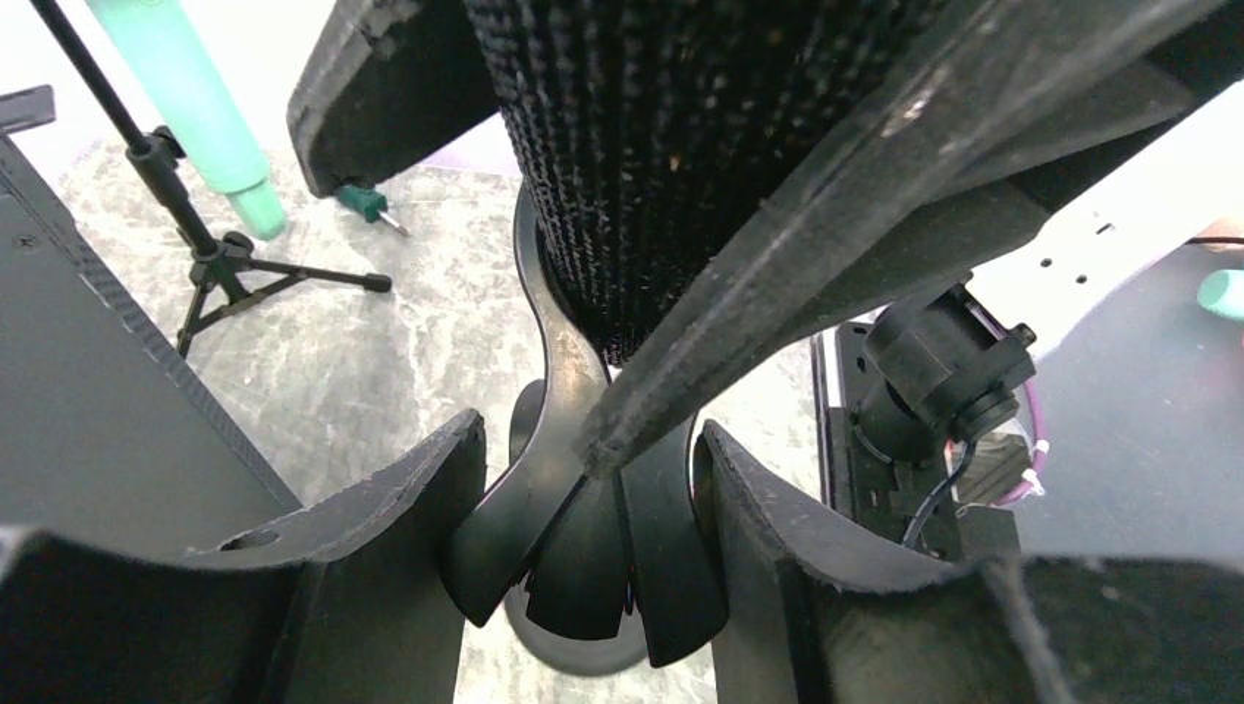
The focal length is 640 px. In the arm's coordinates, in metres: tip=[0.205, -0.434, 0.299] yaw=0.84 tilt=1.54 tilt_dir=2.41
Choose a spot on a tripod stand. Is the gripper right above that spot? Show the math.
Tripod stand: pixel (153, 150)
Going straight down, the gripper lands at: (596, 673)
Error right in the picture ≈ -0.281 m
Error up in the picture ≈ 0.258 m
Picture right, in the arm's axes = (cos(yaw), sin(yaw)) = (cos(0.84), sin(0.84)) = (0.667, 0.745)
Picture up, in the arm's axes = (-sin(yaw), cos(yaw)) = (-0.745, 0.667)
Move = error right * picture right + error up * picture up = -0.281 * (0.667, 0.745) + 0.258 * (-0.745, 0.667) = (-0.380, -0.037) m
Target = tip + move = (0.205, -0.434) + (-0.380, -0.037) = (-0.175, -0.471) m
Length of the move = sqrt((-0.380)^2 + (-0.037)^2) = 0.382 m
Lined up (within 0.02 m)? 0.382 >= 0.02, so no
